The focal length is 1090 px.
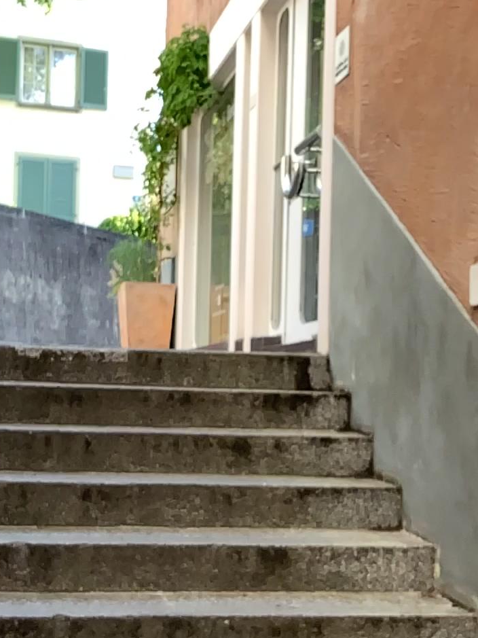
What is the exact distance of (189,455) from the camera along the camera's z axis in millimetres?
4169

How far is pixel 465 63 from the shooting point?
144 inches

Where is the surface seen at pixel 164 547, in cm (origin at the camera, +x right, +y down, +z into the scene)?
(-25, 76, 361)

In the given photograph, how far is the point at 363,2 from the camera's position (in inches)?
189

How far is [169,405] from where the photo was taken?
449 cm

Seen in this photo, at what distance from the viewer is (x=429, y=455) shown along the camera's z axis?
12.4 feet

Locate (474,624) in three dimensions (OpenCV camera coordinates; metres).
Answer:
(0.73, 0.94, 3.38)

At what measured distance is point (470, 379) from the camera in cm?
348

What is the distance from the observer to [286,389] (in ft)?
15.6

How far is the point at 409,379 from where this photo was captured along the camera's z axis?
400cm

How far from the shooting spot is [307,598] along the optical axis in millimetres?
3398
